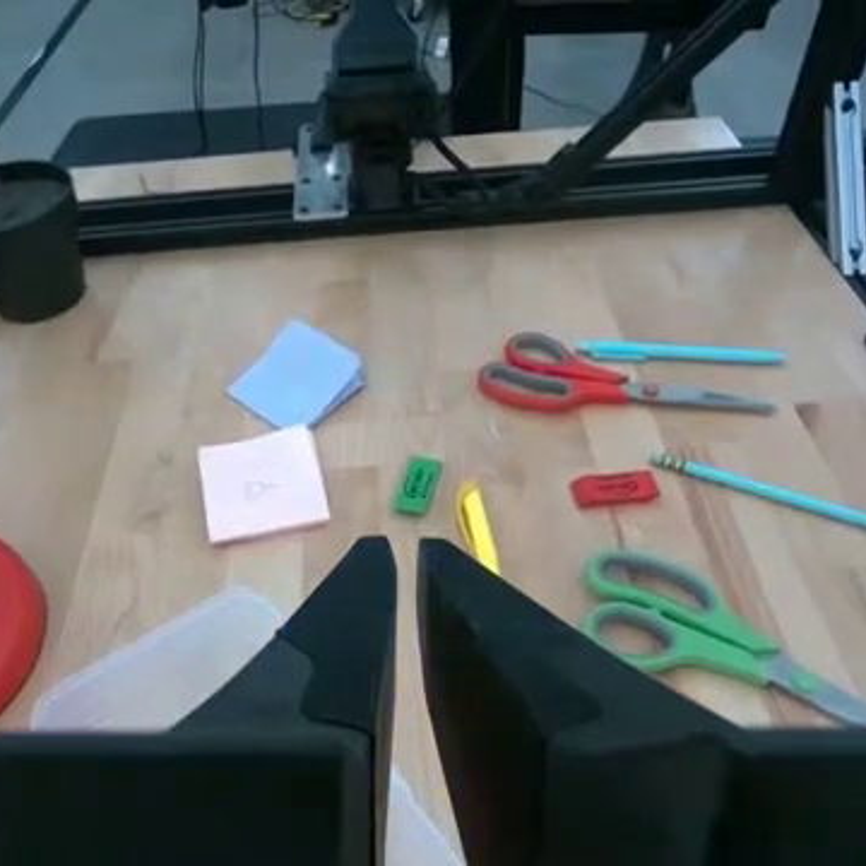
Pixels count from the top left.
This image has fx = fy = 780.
How far should you strafe to line up with the pencil at [662, 460] (m)?
Answer: 0.196 m right
Please estimate the fingertips' distance from the small green eraser at [422, 470]. Answer in m.
Answer: 0.397 m
In the direction the gripper is pointing, how far off is the pencil at [662, 460] (m)?
Answer: 0.362 m
